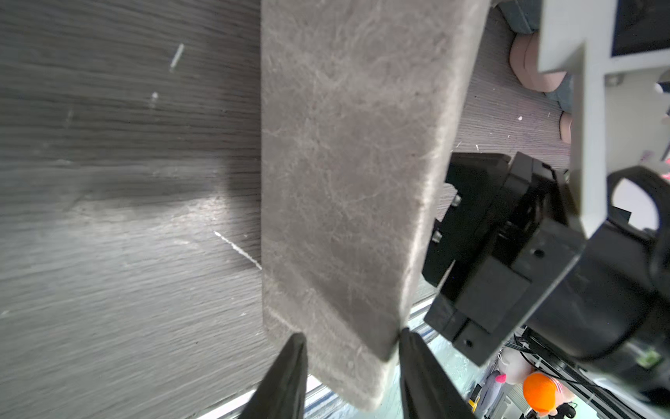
Camera-wise, pixel x=203, y=317 or pixel x=333, y=25, which is closer?

pixel x=333, y=25

distance from pixel x=613, y=265 to pixel x=39, y=100?

20 centimeters

What's the as-the-crow-flies distance from pixel x=333, y=25 to pixel x=203, y=317?

15 centimeters

camera to pixel x=85, y=29 distance pls

9 centimeters

I want to know how far pixel x=660, y=257 is from the camera.

8 centimeters

How far into the scene is pixel x=422, y=221, counting from the camera?

7 centimeters

Say the depth of pixel x=39, y=100.

9 centimeters

